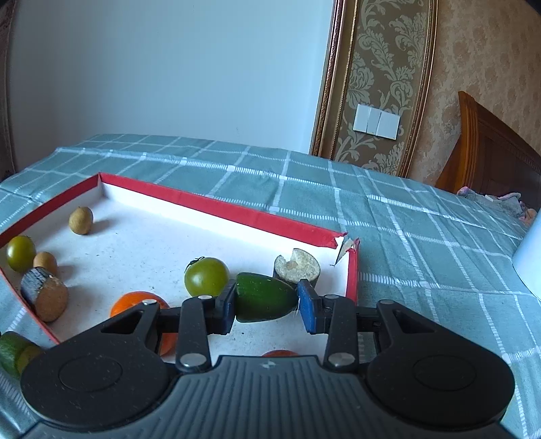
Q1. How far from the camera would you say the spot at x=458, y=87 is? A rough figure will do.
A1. approx. 72 cm

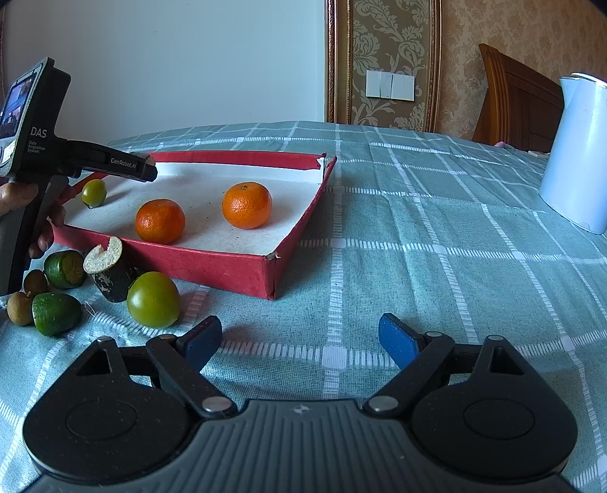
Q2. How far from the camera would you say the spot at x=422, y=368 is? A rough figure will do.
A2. approx. 7 cm

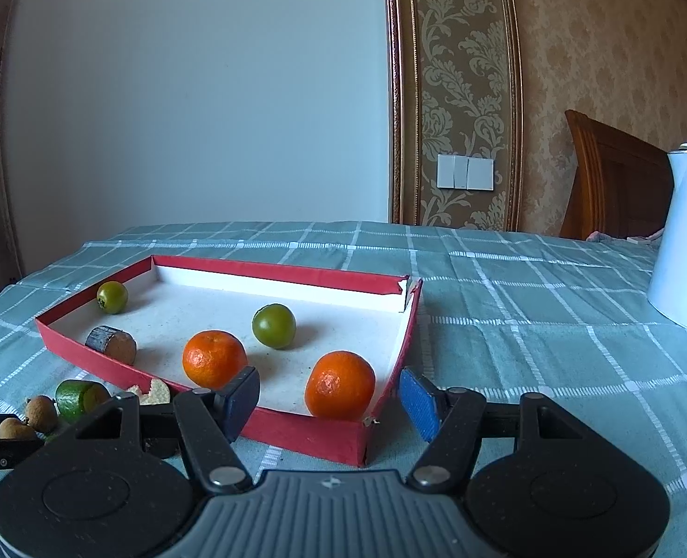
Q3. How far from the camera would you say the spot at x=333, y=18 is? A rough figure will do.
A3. approx. 74 cm

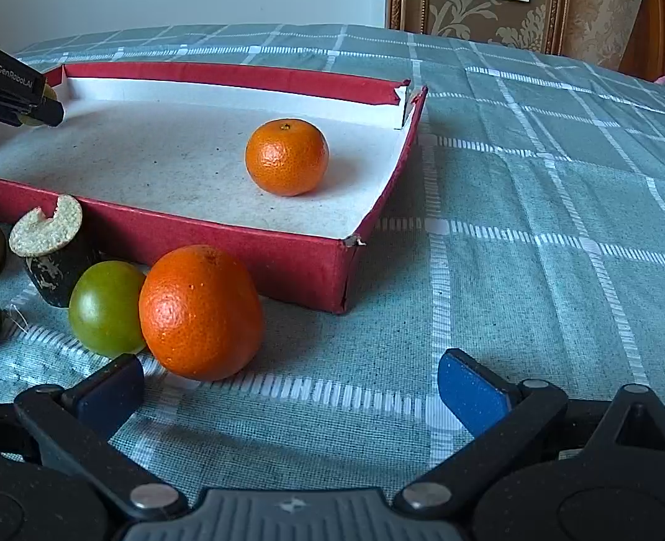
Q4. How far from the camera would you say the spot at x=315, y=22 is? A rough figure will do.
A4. approx. 83 cm

